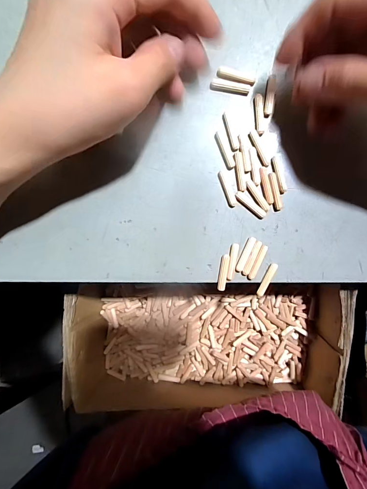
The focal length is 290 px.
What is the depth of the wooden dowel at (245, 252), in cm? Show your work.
Opposite edges: (253, 237), (237, 272)
True span ~ 3.1 cm
Span in the image = sqrt((253 - 237)**2 + (272 - 237)**2) = 38 px
Distance = focal length * true span / span in the image = 290 * 3.1 / 38 = 23.7 cm
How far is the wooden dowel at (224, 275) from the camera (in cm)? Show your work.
Opposite edges: (226, 254), (220, 291)
True span ~ 3.1 cm
Span in the image = sqrt((226 - 220)**2 + (291 - 254)**2) = 37 px
Distance = focal length * true span / span in the image = 290 * 3.1 / 37 = 24.3 cm
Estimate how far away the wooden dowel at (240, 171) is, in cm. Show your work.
Opposite edges: (237, 151), (241, 191)
True span ~ 3.2 cm
Span in the image = sqrt((241 - 237)**2 + (191 - 151)**2) = 40 px
Distance = focal length * true span / span in the image = 290 * 3.2 / 40 = 23.2 cm
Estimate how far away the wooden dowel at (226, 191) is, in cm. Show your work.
Opposite edges: (220, 171), (234, 207)
True span ~ 3.1 cm
Span in the image = sqrt((234 - 220)**2 + (207 - 171)**2) = 39 px
Distance = focal length * true span / span in the image = 290 * 3.1 / 39 = 23.1 cm
